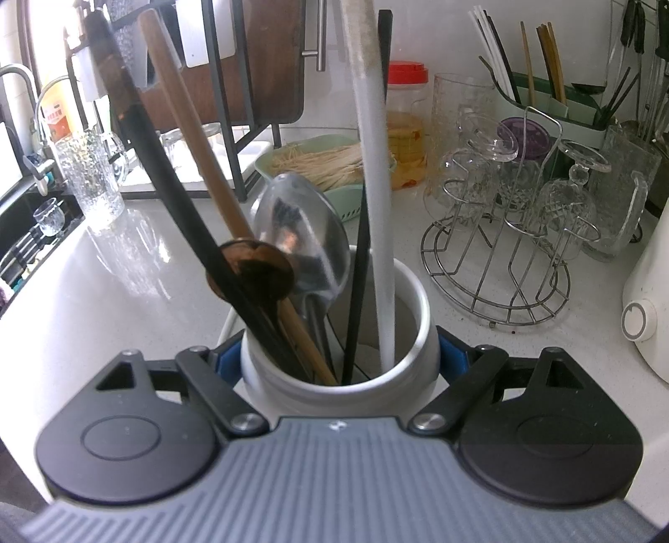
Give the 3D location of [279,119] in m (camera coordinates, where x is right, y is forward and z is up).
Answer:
(-0.084, 0.404, 0.195)

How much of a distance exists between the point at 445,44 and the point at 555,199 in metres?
0.27

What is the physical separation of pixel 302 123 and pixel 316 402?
0.49 metres

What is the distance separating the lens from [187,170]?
0.45 m

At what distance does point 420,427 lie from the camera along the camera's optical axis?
5.6 cm

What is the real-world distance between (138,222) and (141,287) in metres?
0.16

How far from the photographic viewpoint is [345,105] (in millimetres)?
455

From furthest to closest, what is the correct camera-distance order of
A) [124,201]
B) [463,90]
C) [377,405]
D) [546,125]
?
1. [124,201]
2. [463,90]
3. [546,125]
4. [377,405]

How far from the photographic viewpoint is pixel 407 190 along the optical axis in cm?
41.2

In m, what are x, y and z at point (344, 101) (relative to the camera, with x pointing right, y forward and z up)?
(0.010, 0.450, 0.247)

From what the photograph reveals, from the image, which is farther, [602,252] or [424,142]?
[424,142]

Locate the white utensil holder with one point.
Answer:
(418, 346)

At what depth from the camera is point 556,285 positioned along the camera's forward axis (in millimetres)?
260

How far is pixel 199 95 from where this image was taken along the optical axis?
39.9 cm

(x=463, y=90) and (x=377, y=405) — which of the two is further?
(x=463, y=90)

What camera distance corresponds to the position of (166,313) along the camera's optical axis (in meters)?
0.27

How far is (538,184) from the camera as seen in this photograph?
0.25 metres

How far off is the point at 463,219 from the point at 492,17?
0.30 m
